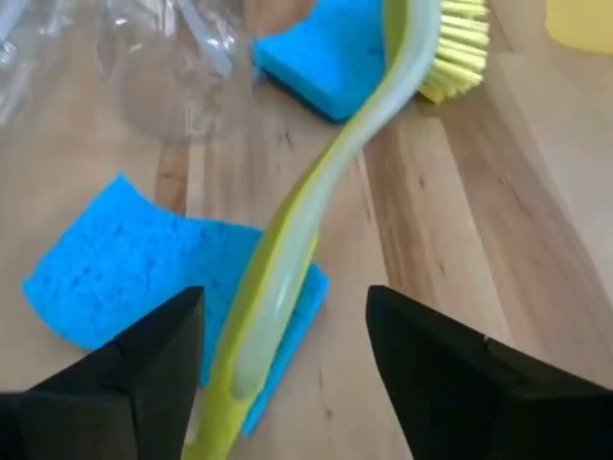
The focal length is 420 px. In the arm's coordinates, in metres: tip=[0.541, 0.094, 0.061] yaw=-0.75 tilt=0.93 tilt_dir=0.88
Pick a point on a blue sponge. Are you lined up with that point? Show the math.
Blue sponge: at (133, 253)
Going straight down, the gripper lands at: (292, 352)
Error right in the picture ≈ -0.062 m
Error up in the picture ≈ 0.038 m
Picture right, in the arm's axes = (cos(yaw), sin(yaw)) = (cos(-0.75), sin(-0.75)) = (0.732, -0.682)
Picture up, in the arm's axes = (-sin(yaw), cos(yaw)) = (0.682, 0.732)
Move = error right · picture right + error up · picture up = -0.062 · (0.732, -0.682) + 0.038 · (0.682, 0.732) = (-0.019, 0.070) m
New position = tip + move = (0.541, 0.094) + (-0.019, 0.070) = (0.522, 0.164) m
Distance to move = √((-0.019)² + 0.070²) = 0.073 m
Lined up (within 0.02 m)? 0.073 ≥ 0.02, so no
